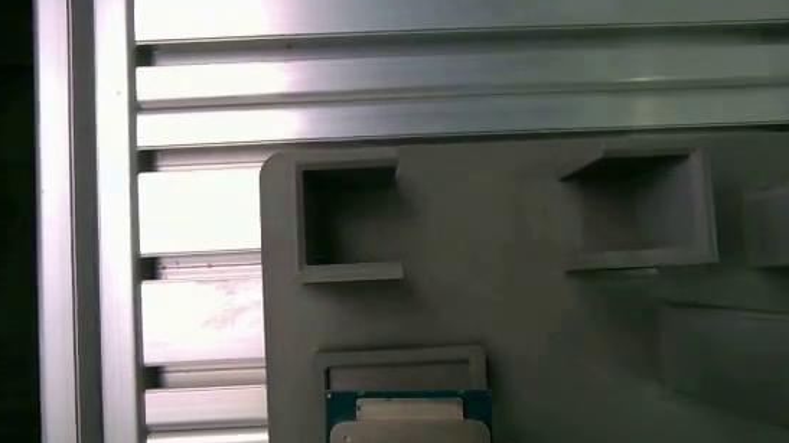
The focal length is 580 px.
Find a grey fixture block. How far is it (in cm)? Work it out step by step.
Pixel: (638, 202)
Endpoints: (566, 213), (711, 201)
Span in the image = sqrt((711 - 566)^2 + (213 - 201)^2) = 145 px
Physical span: about 4.9 cm
Depth = focal length * physical span / span in the image = 580 * 4.9 / 145 = 19.6 cm
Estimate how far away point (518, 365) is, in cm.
20.4
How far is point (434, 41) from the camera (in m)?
0.217
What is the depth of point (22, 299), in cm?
103.5
